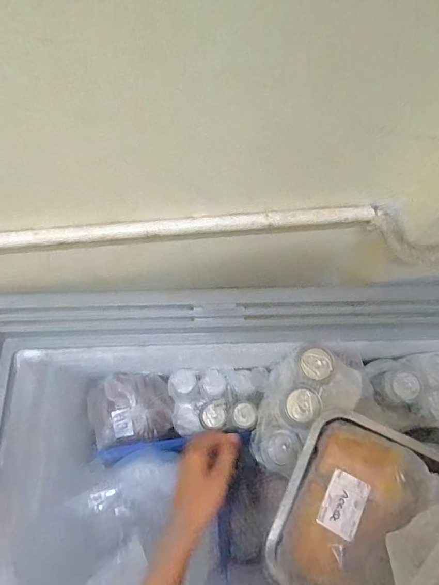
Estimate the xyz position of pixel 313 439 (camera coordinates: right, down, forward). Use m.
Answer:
(0.119, 0.187, 0.466)

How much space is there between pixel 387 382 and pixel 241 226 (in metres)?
0.431

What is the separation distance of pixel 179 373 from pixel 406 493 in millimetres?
513

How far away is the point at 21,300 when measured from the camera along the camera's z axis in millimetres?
562

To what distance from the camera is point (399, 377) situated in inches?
25.58

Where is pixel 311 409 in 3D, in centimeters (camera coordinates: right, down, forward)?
(13.3, 17.0, 52.9)

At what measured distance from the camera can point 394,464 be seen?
0.406 m

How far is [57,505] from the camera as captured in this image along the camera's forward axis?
0.703 meters

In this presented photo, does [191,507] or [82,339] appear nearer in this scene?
[191,507]

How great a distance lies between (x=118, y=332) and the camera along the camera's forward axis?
641 mm

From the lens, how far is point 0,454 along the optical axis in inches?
21.14

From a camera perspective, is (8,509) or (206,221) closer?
(206,221)

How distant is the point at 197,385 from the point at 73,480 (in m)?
0.326

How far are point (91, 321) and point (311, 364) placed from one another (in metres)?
0.365

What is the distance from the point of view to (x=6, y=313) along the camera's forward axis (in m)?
0.552

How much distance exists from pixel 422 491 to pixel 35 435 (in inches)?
23.69

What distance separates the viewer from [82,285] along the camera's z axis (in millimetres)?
598

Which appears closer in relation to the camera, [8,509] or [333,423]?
[333,423]

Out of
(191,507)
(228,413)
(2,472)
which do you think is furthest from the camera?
(228,413)

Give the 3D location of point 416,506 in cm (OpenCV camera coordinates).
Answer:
(20.5, 22.3, 38.1)

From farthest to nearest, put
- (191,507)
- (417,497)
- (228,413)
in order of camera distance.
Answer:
(228,413) → (191,507) → (417,497)

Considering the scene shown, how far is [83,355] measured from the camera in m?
0.648

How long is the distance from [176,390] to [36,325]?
1.131ft
